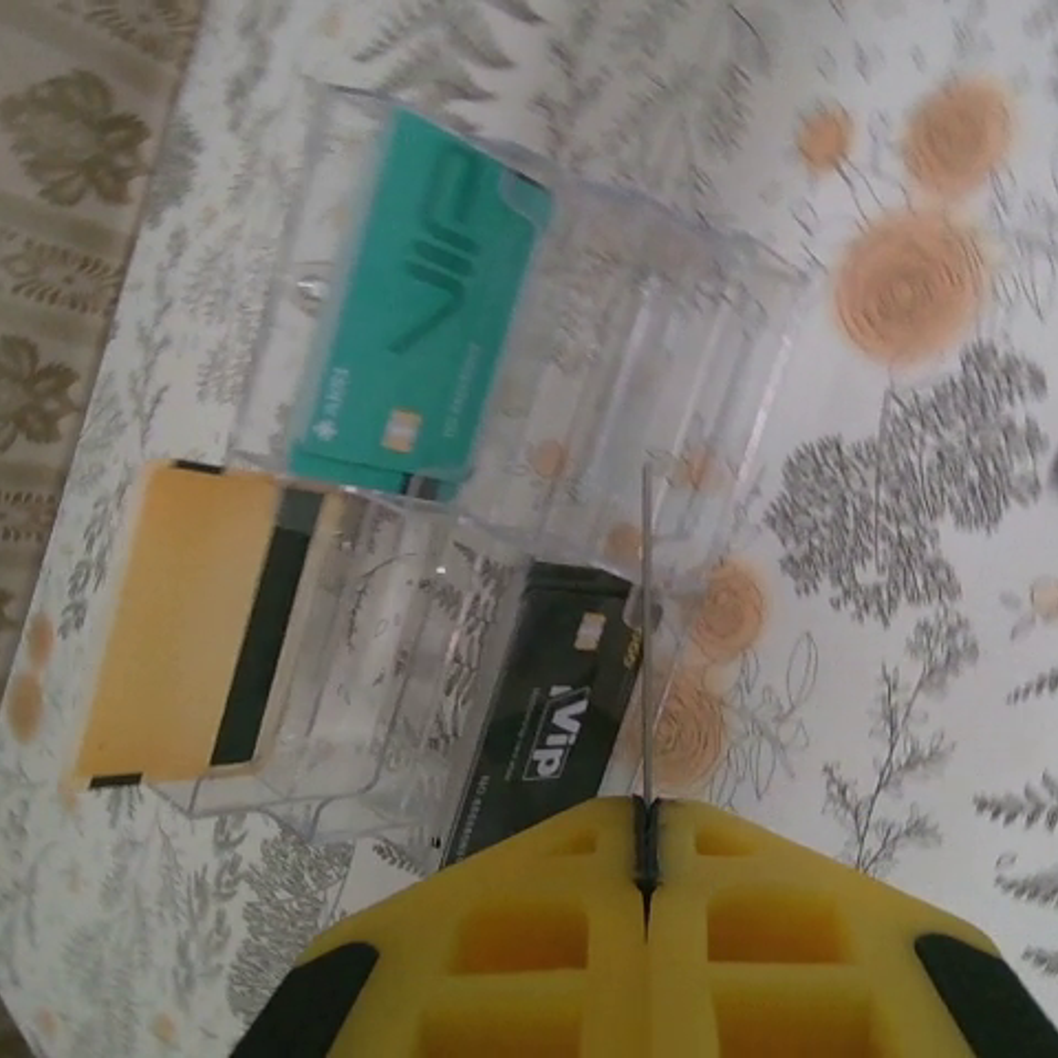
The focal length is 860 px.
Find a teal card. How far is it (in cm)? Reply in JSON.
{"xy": [452, 221], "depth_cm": 22.4}
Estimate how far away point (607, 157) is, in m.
0.293
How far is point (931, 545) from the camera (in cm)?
23.0
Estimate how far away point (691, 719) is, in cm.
26.4
